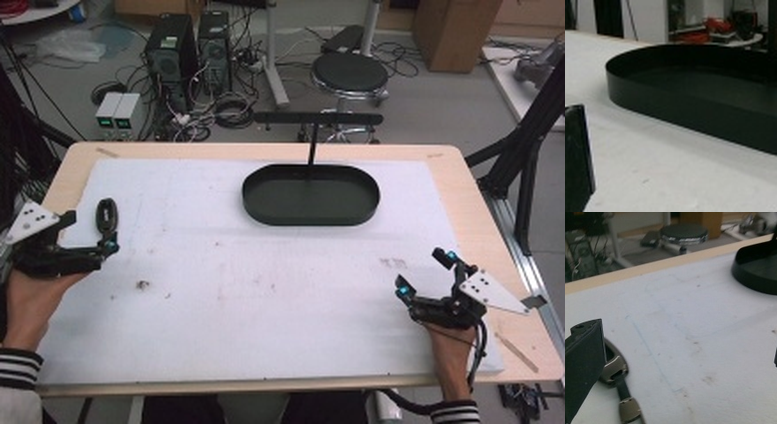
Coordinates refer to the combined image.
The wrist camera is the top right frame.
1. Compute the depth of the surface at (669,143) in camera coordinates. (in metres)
Approximately 0.299 metres.
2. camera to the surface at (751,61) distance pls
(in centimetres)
Approximately 43.5 centimetres.
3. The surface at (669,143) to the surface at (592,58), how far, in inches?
Approximately 11.8 inches.
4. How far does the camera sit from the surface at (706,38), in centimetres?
Approximately 319.7 centimetres.
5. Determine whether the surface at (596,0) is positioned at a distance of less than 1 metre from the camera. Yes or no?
No.
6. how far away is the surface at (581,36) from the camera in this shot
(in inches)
Approximately 28.0 inches.
